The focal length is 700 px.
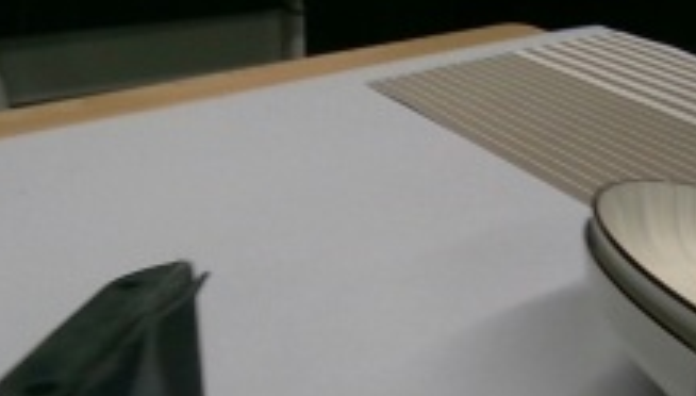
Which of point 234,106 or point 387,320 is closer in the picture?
point 387,320

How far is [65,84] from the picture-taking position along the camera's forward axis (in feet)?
5.500

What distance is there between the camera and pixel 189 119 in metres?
0.456

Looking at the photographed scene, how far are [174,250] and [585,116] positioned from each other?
0.297 meters

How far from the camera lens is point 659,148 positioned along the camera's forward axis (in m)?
0.431

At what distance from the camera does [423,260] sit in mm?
318

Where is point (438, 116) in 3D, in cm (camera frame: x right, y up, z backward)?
(6.1, 5.4, -46.9)

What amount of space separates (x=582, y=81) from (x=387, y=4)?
1387mm

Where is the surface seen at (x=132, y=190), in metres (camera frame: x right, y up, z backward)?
(-0.113, 0.003, -0.372)

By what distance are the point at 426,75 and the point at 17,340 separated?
36.3 cm

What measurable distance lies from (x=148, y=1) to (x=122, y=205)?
4.828 ft

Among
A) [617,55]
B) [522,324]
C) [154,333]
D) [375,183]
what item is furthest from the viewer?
[617,55]

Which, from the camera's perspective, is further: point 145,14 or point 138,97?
point 145,14

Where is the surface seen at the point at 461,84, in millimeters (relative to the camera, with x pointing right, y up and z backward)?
(85, 83, -523)

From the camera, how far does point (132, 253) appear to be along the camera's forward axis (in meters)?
0.319

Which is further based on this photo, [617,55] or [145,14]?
[145,14]

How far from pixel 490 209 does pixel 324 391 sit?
15.7 cm

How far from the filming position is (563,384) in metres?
0.247

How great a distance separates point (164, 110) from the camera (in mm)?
470

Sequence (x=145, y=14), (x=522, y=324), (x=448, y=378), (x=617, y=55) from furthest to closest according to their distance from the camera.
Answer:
(x=145, y=14) > (x=617, y=55) > (x=522, y=324) > (x=448, y=378)

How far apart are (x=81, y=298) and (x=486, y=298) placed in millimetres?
170

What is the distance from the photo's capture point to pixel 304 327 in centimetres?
27.5

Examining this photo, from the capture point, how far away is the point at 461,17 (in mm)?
1568
